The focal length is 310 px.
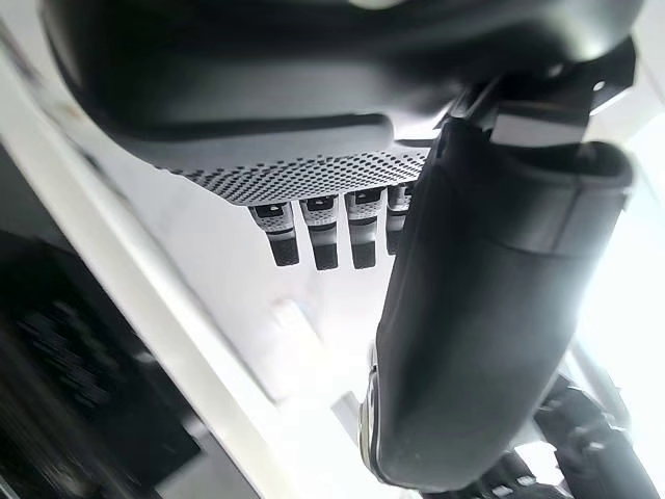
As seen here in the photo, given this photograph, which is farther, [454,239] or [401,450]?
[401,450]

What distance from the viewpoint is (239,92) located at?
0.158 feet

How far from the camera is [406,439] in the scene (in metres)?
0.079

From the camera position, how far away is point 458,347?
6.6 cm

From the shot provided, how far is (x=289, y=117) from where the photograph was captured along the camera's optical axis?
0.053 meters

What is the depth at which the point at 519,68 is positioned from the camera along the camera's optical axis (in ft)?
0.156

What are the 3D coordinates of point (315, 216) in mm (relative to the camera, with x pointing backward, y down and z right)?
(-144, -21, -15)

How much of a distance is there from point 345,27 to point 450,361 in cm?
6.3

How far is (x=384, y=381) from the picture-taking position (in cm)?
8.1

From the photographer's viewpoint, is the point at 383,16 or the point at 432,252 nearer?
the point at 383,16

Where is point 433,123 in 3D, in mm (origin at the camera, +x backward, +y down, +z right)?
(-61, -27, 17)

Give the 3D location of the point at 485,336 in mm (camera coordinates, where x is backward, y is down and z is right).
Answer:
(-63, 15, 28)

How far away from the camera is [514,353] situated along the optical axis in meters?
0.064

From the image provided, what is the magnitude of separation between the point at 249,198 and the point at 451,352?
0.065m

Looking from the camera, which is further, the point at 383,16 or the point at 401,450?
the point at 401,450

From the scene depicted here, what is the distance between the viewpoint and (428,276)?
0.064 meters

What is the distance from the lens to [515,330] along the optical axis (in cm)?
6.1

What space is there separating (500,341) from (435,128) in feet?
0.145

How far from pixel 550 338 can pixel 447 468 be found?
4.3cm
